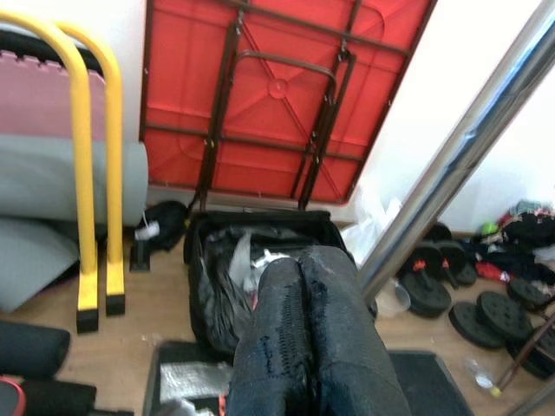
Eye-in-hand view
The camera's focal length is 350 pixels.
- i need the depth for the black bag seen at <251, 277>
(a) 38.7 in
(b) 63.8 in
- (a)
- Find out if the red folded table seen at <277, 94> is farther than 21 in from the camera
(a) No
(b) Yes
- (b)
- The spot at pixel <21, 23> and the spot at pixel <100, 207>: which of them is farther from the lens?
(a) the spot at pixel <21, 23>
(b) the spot at pixel <100, 207>
- (b)
- Find which of the spot at pixel <124, 379> and the spot at pixel <283, 285> lies farther from the camera.
(a) the spot at pixel <124, 379>
(b) the spot at pixel <283, 285>
- (a)
- How do the spot at pixel <456, 328> and the spot at pixel <148, 113> compare, which is closer to the camera?
(a) the spot at pixel <148, 113>
(b) the spot at pixel <456, 328>
- (a)
- Please report the distance between the lens and the spot at pixel <295, 120>.
(a) 91.0 in
(b) 46.7 in
- (b)
